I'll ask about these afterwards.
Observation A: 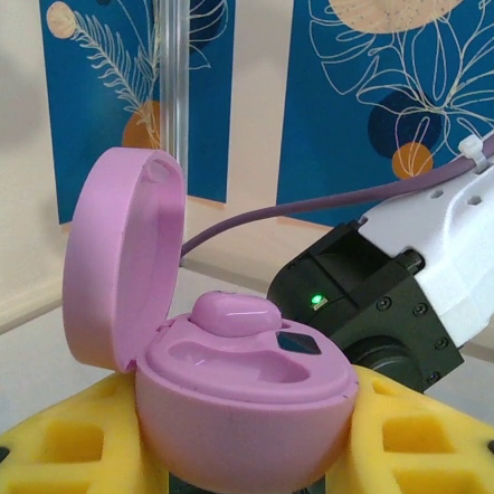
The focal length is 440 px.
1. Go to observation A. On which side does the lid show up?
left
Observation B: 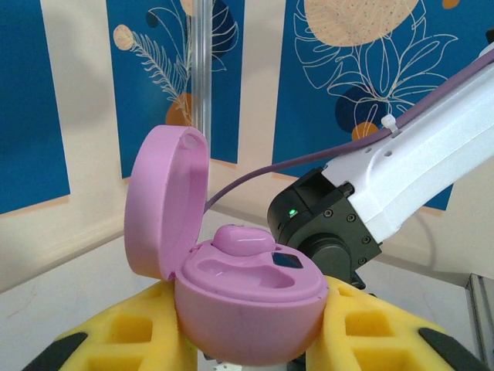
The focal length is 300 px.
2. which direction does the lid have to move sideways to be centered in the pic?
right
